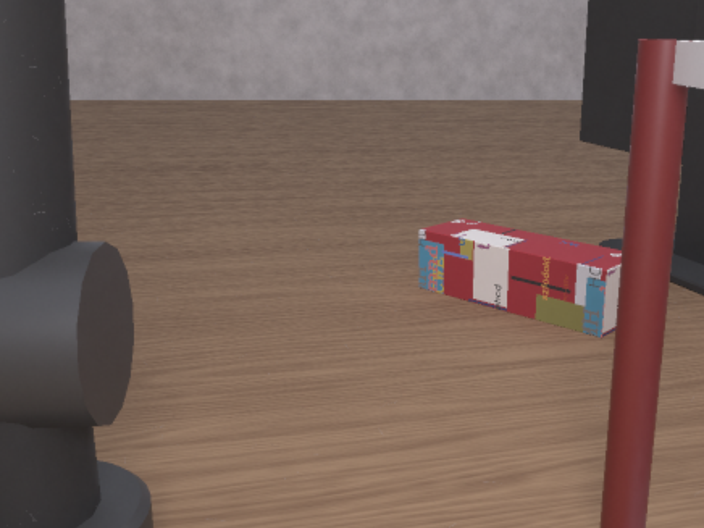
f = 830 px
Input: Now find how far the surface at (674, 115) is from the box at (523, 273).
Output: 414 millimetres
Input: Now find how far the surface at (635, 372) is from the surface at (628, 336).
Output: 16 millimetres
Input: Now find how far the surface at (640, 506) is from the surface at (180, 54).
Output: 2509 millimetres
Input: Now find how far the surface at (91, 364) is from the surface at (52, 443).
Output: 42 millimetres
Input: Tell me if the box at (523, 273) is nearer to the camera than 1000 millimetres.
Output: yes
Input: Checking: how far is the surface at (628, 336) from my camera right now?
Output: 340 millimetres
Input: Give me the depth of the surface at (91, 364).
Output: 351 millimetres
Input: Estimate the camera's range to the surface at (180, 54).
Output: 2665 millimetres
